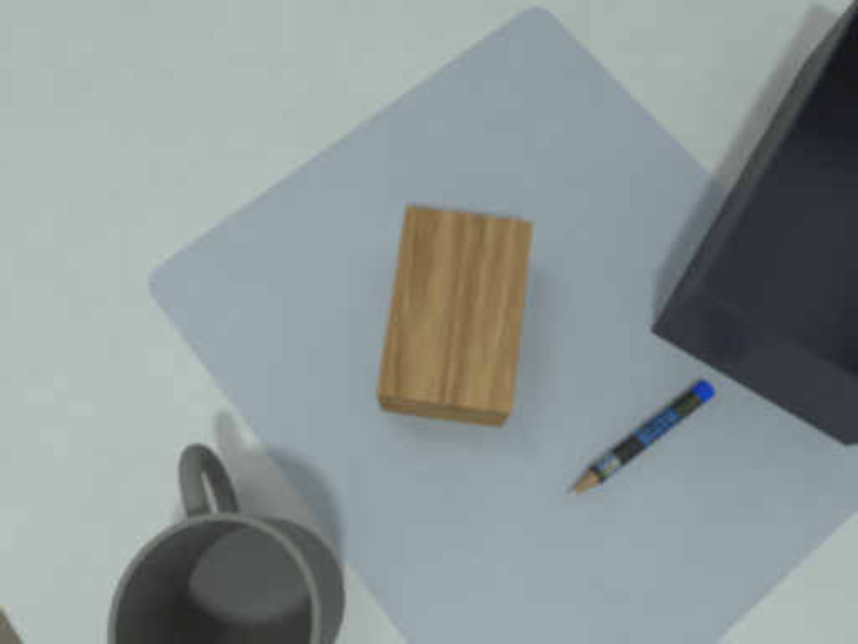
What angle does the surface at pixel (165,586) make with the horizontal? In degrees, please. About 90 deg.
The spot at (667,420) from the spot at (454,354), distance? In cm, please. About 12.5 cm.
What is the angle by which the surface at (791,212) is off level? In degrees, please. About 0 deg.
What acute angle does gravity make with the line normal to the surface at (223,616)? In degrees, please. About 0 deg.
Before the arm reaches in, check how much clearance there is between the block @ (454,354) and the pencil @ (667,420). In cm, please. About 4.9 cm.
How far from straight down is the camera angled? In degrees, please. About 16 deg.
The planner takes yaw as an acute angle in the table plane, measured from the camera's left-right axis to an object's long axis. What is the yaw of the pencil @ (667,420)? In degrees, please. About 36 deg.
